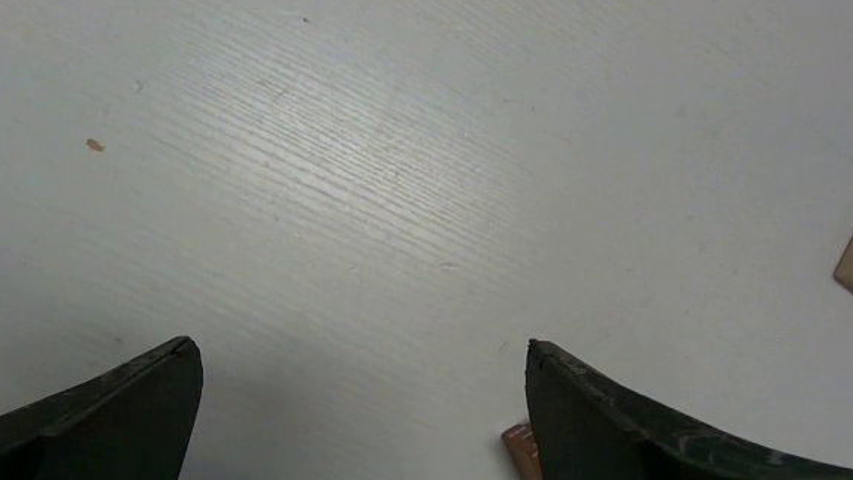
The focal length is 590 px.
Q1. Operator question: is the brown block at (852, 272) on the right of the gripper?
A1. Yes

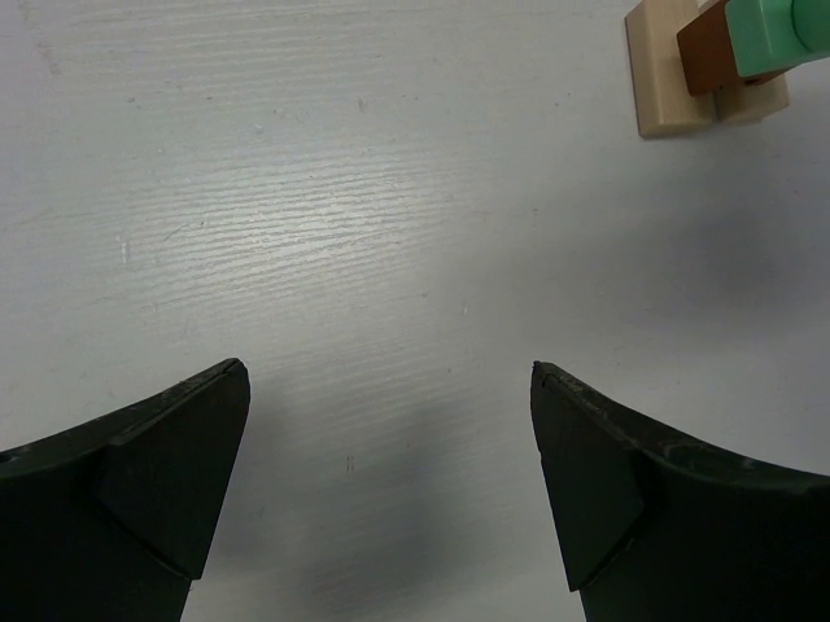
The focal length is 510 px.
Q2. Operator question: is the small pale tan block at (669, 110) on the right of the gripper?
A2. Yes

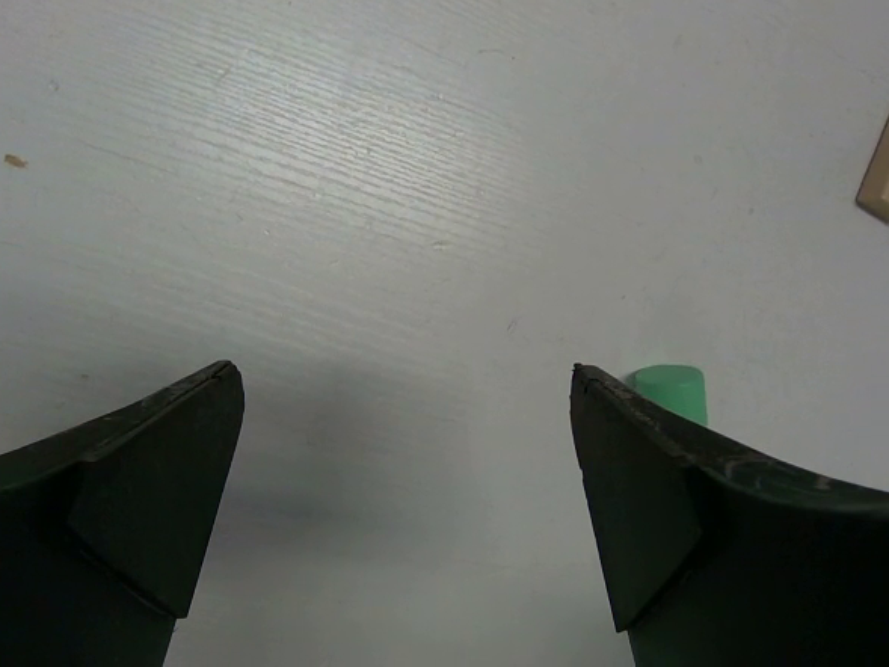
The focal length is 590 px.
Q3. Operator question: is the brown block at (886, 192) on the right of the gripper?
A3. Yes

